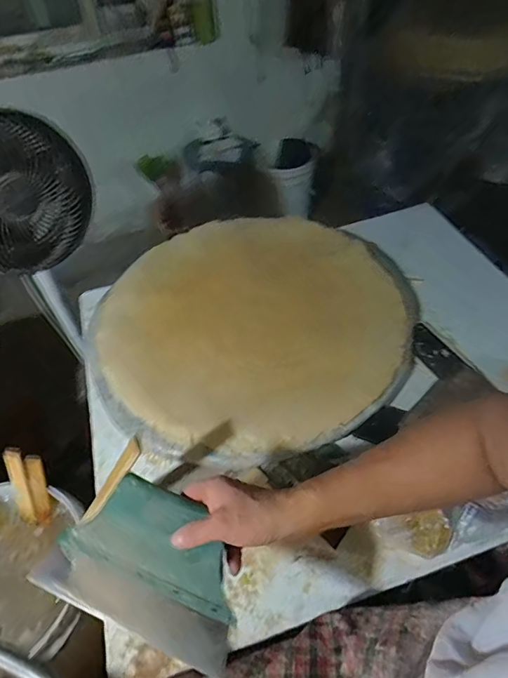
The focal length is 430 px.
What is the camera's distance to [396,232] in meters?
1.232

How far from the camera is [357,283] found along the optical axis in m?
0.930

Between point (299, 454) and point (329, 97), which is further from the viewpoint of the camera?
point (329, 97)

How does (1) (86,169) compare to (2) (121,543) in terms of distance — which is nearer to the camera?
(2) (121,543)

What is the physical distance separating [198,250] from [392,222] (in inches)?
21.62

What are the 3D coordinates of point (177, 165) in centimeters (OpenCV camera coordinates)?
(-39.5, -89.7, 223.2)

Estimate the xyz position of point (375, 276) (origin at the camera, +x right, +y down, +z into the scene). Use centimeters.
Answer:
(26.6, -13.8, 94.4)

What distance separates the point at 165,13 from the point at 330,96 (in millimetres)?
797

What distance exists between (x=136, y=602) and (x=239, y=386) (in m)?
0.424

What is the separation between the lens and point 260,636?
1.867 feet

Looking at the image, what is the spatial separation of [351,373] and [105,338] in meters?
0.480

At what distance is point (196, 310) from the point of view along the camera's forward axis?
90.1 centimetres

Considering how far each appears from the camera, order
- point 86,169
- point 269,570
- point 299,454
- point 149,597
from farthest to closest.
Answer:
point 86,169, point 299,454, point 269,570, point 149,597

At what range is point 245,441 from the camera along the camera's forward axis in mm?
707

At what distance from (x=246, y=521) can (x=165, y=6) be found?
217.8cm

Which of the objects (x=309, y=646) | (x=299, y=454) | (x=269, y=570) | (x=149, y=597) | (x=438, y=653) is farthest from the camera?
(x=299, y=454)

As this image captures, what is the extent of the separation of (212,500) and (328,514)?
11.3 cm

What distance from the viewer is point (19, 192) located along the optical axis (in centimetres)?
79.5

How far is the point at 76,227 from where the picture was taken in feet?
2.933

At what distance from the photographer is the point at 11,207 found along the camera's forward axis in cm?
79.5

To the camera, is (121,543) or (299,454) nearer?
(121,543)

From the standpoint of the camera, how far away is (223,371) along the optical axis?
32.23 inches

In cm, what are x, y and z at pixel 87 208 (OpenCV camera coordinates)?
(-34.2, -26.8, 88.2)
